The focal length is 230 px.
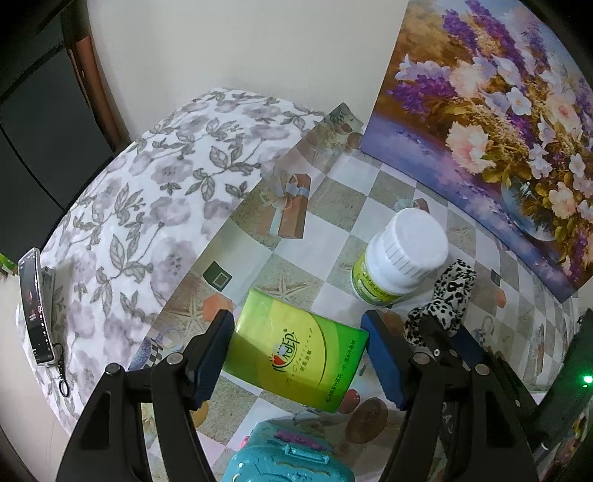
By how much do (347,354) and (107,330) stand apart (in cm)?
26.1

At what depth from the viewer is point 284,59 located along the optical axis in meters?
0.32

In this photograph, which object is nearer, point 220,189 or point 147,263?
point 147,263

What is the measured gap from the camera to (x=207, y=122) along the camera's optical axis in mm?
343

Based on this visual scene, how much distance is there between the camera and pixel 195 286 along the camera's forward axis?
0.20 metres

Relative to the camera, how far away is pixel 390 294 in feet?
0.57

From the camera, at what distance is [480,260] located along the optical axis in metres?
0.25

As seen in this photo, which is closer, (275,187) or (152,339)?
(152,339)

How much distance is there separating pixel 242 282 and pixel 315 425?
15.8 cm

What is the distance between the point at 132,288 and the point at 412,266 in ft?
0.91

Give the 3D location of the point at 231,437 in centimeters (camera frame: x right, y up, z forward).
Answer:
(-6.0, -17.2, 15.7)

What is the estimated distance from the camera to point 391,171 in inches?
12.19

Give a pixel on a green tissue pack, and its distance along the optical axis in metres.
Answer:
(297, 349), 0.097 metres

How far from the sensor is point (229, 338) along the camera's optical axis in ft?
0.33

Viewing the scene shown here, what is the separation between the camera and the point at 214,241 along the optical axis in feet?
0.69

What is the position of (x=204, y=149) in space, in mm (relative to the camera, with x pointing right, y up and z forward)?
(-142, 165, 308)

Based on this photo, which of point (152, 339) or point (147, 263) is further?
point (147, 263)

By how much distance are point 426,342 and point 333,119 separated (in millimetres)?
340

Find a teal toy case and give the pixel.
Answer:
[293,460]
